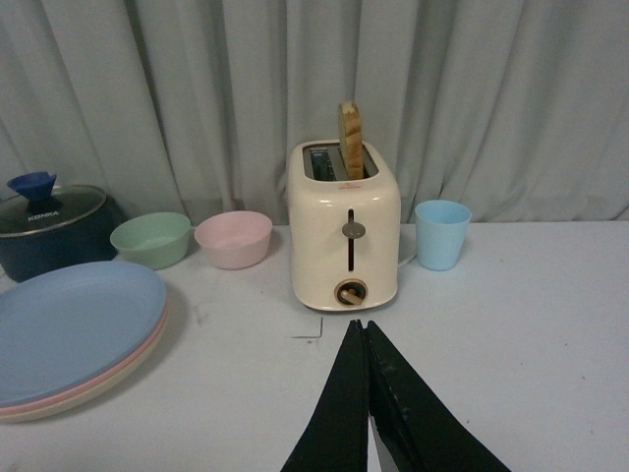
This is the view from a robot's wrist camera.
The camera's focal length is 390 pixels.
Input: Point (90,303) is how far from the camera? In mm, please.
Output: Roughly 502 mm.
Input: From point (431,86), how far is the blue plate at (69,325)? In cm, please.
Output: Roughly 57.2 cm.
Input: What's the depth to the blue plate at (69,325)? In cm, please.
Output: Roughly 46.9 cm.
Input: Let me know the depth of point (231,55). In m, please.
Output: Roughly 0.517 m.
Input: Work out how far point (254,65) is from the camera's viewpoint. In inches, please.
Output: Roughly 20.6 in.
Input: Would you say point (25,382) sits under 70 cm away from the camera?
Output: Yes.
